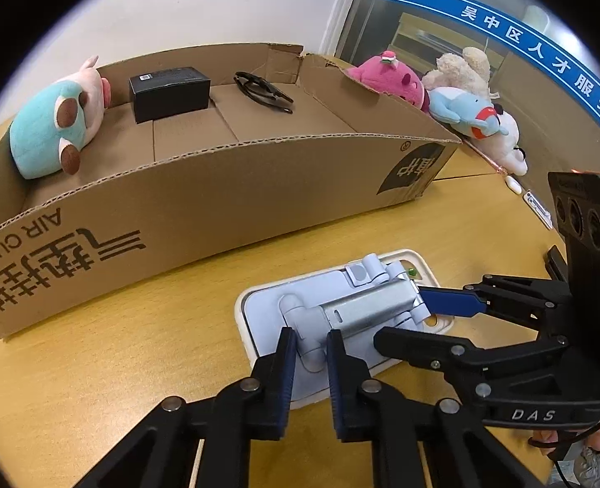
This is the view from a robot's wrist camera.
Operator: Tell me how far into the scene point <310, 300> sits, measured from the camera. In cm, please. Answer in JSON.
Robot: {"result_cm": 14.0}
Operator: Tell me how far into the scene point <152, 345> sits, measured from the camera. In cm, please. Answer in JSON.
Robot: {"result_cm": 11.9}
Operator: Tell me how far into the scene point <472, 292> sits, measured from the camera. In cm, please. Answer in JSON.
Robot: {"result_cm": 13.6}
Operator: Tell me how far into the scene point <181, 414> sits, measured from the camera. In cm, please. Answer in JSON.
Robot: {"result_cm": 5.7}
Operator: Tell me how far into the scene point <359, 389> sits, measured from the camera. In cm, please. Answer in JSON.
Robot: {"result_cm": 7.0}
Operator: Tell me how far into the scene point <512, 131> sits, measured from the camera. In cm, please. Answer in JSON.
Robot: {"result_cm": 39.2}
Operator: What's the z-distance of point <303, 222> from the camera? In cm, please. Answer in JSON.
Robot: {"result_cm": 17.9}
